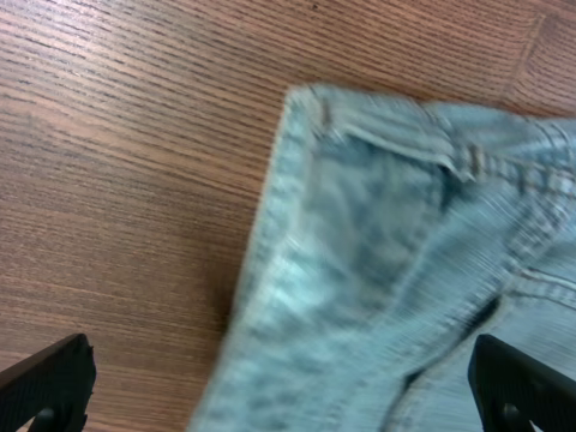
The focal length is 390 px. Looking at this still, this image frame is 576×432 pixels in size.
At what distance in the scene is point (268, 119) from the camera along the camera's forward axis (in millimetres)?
144

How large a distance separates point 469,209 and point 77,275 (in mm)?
161

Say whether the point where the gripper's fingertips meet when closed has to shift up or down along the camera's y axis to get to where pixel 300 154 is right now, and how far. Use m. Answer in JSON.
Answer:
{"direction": "up", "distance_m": 0.057}

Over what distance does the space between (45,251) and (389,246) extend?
13.8 cm

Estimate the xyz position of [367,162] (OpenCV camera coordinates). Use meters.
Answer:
(0.030, -0.020, 0.148)

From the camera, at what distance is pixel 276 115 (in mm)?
143

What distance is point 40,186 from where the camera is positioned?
143 mm

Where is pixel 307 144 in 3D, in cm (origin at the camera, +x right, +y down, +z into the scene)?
(0.7, -2.7, 14.5)

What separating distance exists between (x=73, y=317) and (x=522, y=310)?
0.20 meters

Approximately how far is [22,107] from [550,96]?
0.20 metres

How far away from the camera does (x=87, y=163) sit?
142mm

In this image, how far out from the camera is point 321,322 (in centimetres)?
17.0

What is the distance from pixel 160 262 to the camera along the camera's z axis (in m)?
0.16

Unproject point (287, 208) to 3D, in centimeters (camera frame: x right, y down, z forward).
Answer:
(0.0, -0.3, 15.3)

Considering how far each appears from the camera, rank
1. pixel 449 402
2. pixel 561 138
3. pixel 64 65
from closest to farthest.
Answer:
pixel 64 65, pixel 561 138, pixel 449 402

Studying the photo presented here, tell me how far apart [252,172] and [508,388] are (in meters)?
0.10

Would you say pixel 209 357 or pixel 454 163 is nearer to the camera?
pixel 454 163

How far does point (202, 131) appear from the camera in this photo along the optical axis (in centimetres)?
14.3

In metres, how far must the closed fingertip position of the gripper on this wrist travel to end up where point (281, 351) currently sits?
0.08

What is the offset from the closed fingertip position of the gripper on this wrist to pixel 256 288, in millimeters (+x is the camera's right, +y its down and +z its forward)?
(-12, -3, 69)

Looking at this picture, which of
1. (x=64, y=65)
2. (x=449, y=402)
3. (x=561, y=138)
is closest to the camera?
(x=64, y=65)

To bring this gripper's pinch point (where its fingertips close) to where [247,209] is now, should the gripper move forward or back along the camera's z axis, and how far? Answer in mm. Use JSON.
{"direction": "forward", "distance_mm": 59}

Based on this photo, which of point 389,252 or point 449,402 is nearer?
point 389,252

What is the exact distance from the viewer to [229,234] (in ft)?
0.51

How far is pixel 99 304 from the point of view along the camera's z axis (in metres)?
0.16

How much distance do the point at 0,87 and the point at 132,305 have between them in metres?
0.09
